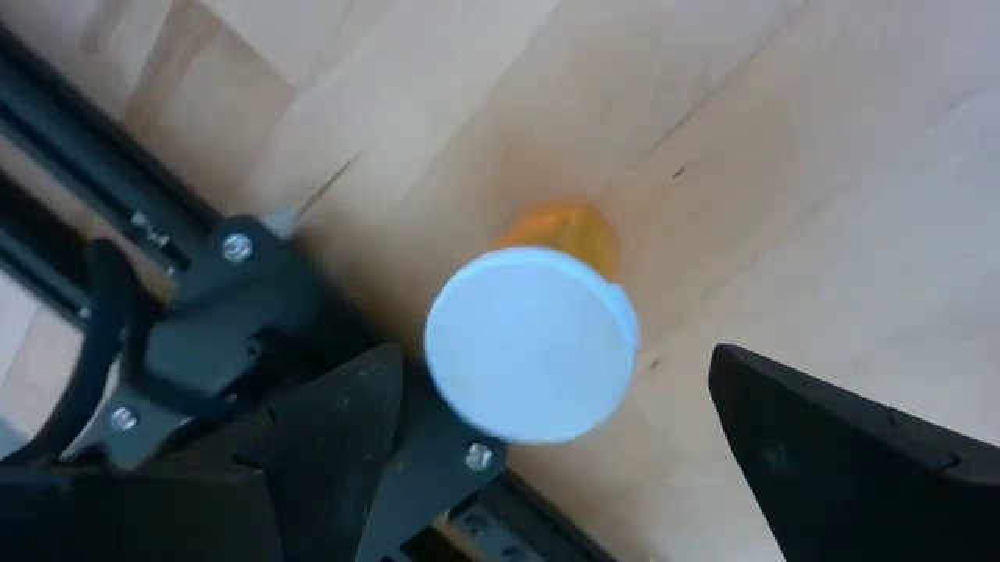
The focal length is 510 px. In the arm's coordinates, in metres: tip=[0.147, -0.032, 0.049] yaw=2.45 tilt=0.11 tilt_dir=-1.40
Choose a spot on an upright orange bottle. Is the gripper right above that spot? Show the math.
Upright orange bottle: at (539, 320)
Going straight down, the gripper lands at: (550, 373)
Offset right in the picture ≈ -0.002 m
Offset up in the picture ≈ 0.012 m
Picture right, in the arm's axes = (cos(yaw), sin(yaw)) = (cos(2.45), sin(2.45)) = (-0.770, 0.638)
Picture up, in the arm's axes = (-sin(yaw), cos(yaw)) = (-0.638, -0.770)
Move = offset right × picture right + offset up × picture up = -0.002 × (-0.770, 0.638) + 0.012 × (-0.638, -0.770) = (-0.006, -0.011) m
Goal = tip + move = (0.147, -0.032) + (-0.006, -0.011) = (0.141, -0.043) m
Length of the move = √((-0.006)² + (-0.011)²) = 0.013 m
Lined up (within 0.02 m)? 0.013 < 0.02, so yes
